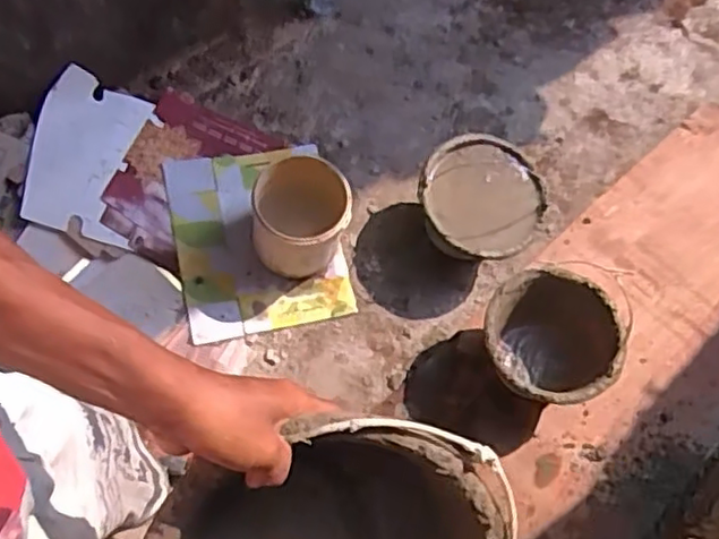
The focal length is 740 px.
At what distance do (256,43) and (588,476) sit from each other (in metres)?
1.119

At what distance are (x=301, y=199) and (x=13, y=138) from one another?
20.84 inches

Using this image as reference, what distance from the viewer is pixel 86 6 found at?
127.5 centimetres

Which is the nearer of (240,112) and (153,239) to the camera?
(153,239)

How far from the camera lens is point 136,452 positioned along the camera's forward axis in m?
0.813

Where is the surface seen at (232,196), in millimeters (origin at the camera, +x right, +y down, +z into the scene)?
(-257, -148, 1483)

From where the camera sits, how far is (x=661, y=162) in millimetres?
1609

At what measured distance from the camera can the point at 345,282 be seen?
4.790ft

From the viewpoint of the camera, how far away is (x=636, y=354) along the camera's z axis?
4.737 ft

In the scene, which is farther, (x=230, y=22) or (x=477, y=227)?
(x=230, y=22)

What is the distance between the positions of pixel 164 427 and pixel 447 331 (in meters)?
1.072

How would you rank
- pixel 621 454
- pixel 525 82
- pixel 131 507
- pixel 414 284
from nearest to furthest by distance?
1. pixel 131 507
2. pixel 621 454
3. pixel 414 284
4. pixel 525 82

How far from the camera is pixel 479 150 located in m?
1.456

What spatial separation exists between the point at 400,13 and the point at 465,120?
0.304 metres

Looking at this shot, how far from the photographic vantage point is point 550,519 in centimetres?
130.4

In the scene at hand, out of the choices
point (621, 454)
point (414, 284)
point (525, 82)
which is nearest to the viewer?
point (621, 454)

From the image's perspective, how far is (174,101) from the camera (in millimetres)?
1528

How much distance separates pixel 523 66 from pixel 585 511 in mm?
973

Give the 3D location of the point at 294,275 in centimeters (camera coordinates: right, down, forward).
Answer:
(-12.6, 1.2, 143.1)

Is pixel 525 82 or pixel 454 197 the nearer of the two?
pixel 454 197

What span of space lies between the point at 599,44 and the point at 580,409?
85.5 cm

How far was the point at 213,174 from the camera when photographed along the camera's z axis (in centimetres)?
148.1

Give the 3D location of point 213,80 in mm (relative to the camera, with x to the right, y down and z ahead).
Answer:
(-318, -411, 1591)
